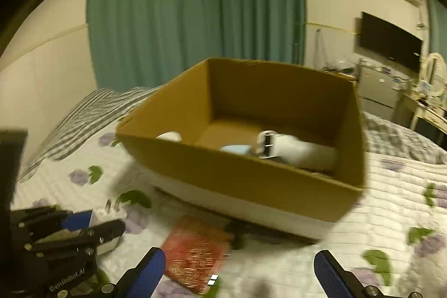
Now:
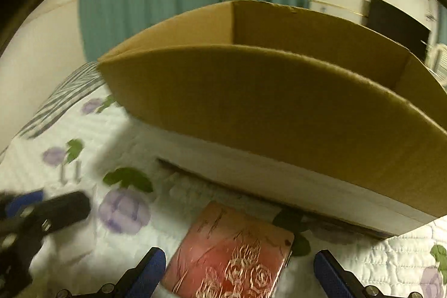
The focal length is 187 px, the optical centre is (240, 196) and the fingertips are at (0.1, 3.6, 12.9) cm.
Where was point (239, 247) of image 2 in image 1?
[198, 242]
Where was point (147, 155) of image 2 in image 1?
[148, 183]
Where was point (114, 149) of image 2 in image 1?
[125, 176]
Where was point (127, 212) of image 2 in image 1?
[134, 220]
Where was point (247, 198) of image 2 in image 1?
[210, 213]
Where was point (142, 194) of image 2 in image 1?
[144, 209]
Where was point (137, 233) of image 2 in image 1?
[139, 233]
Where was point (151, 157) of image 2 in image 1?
[151, 185]
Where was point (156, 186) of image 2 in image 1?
[153, 204]
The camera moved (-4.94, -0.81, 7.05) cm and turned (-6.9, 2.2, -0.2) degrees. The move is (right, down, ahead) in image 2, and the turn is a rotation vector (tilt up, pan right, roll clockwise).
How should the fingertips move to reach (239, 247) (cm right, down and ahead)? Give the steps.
Same point in image 1: (198, 242)
Lens distortion: small
Without the rotation = (198, 242) rotated by (6.9, -2.2, 0.2) degrees = (191, 219)
Shift in x = 191 - 239 = -48 px
Pixels from centre = 191 - 240 = -49 px
Depth = (focal length · move right - pixels from centre · move ahead) / shift = (187 · (-4.94) - (-49) · 7.05) / (-48) = (-923.78 - (-345.45)) / (-48) = -578.33 / (-48) = 12.0 cm
Right of the camera = (x - centre x) · depth / focal length = (239 - 240) · 12.0 / 187 = -0.1 cm
Down from the camera = (y - centre y) · depth / focal length = (247 - 196) · 12.0 / 187 = 3.3 cm
From the fingertips = (right, down, depth) - fingertips = (-0.1, 3.3, 12.0) - (0.1, 3.6, 12.9) = (-0.2, -0.3, -0.9) cm
Between the fingers? yes
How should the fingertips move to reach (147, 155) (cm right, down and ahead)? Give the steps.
Same point in image 1: (148, 183)
Lens distortion: too large to triangulate
Estimated depth ≈ 15.8 cm
Right of the camera ≈ -8.9 cm
Down from the camera ≈ -3.9 cm
From the fingertips = (right, down, depth) - fingertips = (-8.9, -3.9, 15.8) - (0.1, 3.6, 12.9) = (-9.0, -7.5, 2.9) cm
Between the fingers? no
